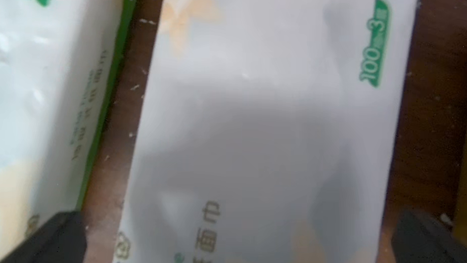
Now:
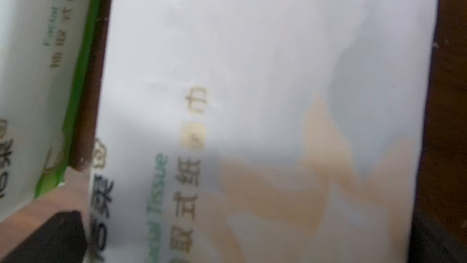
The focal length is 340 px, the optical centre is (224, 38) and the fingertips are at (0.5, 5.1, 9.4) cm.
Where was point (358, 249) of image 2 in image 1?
out of view
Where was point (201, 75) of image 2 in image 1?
[215, 194]
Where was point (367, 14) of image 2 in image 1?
[342, 157]
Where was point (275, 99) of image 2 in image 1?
[267, 221]
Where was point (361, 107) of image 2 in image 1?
[334, 225]
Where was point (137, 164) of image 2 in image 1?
[158, 261]
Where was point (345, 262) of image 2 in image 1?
out of view
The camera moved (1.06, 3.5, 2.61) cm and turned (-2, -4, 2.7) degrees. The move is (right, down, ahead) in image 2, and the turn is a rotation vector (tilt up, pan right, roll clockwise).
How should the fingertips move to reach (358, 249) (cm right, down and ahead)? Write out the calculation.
In image 1: out of view, so can't triangulate
Depth by eye ≈ 8.1 cm
Right of the camera ≈ 3.2 cm
Down from the camera ≈ 4.7 cm
Offset = (right, down, depth) - fingertips = (3.2, 4.7, 8.1) - (0.5, 5.1, 9.4) = (2.7, -0.4, -1.3) cm
Would the fingertips close on that exact spot? maybe
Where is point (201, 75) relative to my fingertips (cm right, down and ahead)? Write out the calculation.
In image 1: (215, 194)
Lens distortion: small, but non-square pixels can throw off triangulation
Depth by eye ≈ 8.6 cm
Right of the camera = (x - centre x) · depth / focal length = (201 - 224) · 8.6 / 340 = -0.6 cm
Down from the camera = (y - centre y) · depth / focal length = (75 - 38) · 8.6 / 340 = 0.9 cm
Offset = (right, down, depth) - fingertips = (-0.6, 0.9, 8.6) - (0.5, 5.1, 9.4) = (-1.1, -4.2, -0.8) cm
Would the fingertips close on that exact spot? no
